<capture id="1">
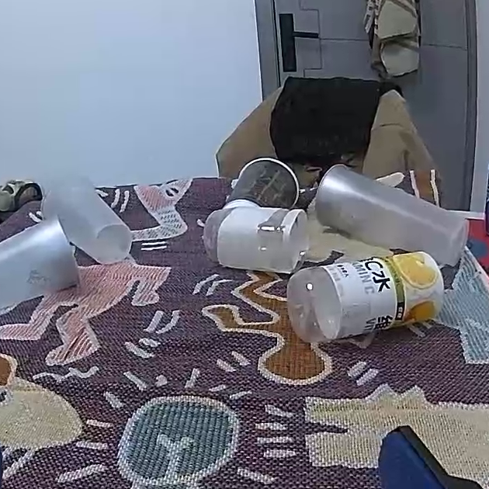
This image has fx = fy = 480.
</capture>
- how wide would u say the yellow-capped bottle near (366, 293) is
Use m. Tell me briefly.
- Maybe 0.061m.
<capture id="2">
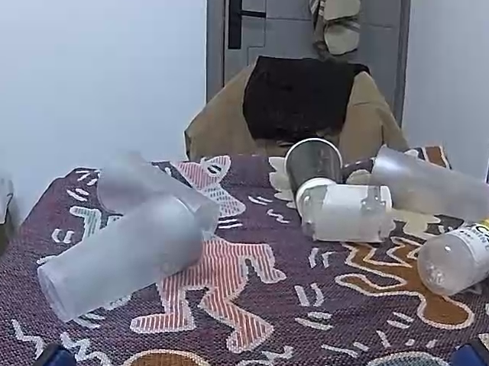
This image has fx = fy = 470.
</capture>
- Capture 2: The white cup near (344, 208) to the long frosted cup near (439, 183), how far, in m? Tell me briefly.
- roughly 0.201m
